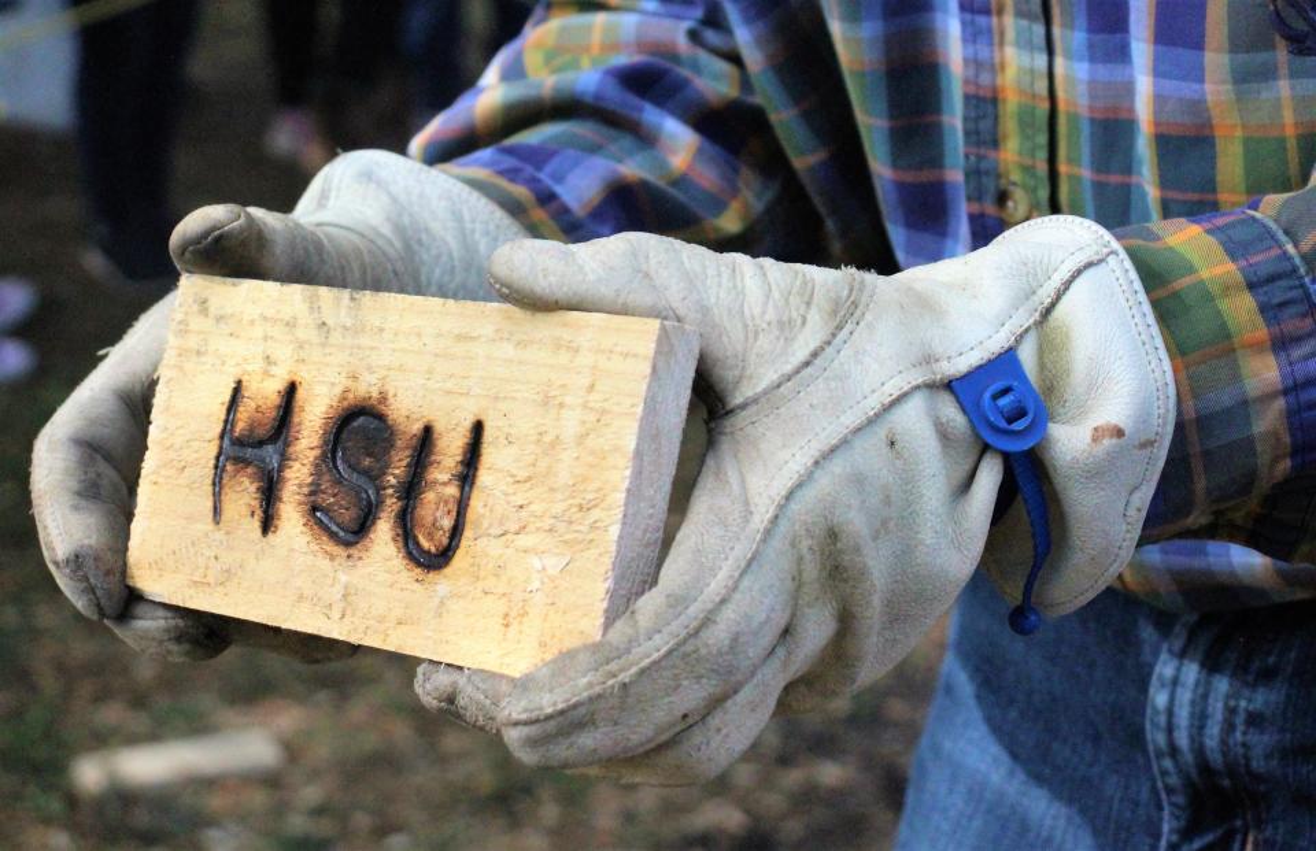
> Which is larger when measured along its greatest length, the glove finger at (687,293) or the blue plastic buckle at (1016,440)?
glove finger
> What's the distance between the glove cuff at (1089,420) and the wooden block at (407,469)? I need it in millimetres. Digits only.
198
> What's your best estimate of how long the wooden block at (407,469) is? I need it in millimetres. Digits only.
155
> Measure longest side of the glove cuff at (1089,420). I need it in millimetres. Digits only.
108
